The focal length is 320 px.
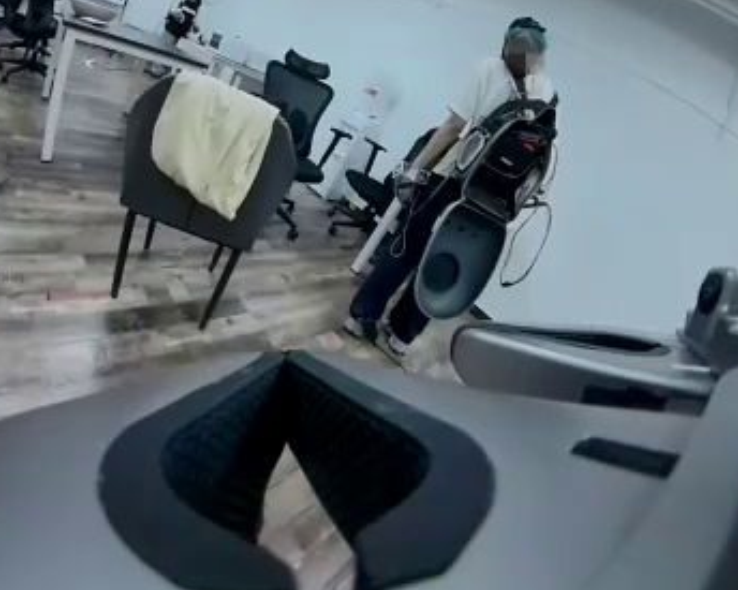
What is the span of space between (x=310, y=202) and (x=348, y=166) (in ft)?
1.68

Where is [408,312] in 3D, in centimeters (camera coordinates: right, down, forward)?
(18.5, 8.2, 159.0)

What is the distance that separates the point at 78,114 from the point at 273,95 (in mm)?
1477

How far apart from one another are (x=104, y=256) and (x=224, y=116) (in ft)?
2.85

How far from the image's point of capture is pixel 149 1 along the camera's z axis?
2765 mm

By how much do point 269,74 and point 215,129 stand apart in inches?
63.92

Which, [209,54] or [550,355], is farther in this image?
[209,54]

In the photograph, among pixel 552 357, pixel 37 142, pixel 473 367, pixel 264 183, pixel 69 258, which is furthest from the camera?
pixel 37 142

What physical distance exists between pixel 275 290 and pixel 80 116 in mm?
1934

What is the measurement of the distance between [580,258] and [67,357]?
2.75 meters

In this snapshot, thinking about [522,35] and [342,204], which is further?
[342,204]

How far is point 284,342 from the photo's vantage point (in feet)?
4.14

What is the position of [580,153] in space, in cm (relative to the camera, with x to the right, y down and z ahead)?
(151.9, -86.5, 203.3)

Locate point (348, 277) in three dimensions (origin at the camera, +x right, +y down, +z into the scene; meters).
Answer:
(-0.118, -0.098, 1.957)

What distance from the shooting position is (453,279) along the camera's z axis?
1.39m

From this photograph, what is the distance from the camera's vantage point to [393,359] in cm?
160.3

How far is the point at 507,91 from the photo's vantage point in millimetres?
1071

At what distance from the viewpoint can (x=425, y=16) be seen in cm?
225.8

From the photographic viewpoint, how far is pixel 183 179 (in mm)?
529

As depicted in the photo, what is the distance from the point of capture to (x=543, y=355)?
0.12 m

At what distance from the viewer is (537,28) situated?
39.99 inches

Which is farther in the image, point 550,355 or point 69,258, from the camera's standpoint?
point 69,258

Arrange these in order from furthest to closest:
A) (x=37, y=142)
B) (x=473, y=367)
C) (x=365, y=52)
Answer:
(x=365, y=52) → (x=37, y=142) → (x=473, y=367)
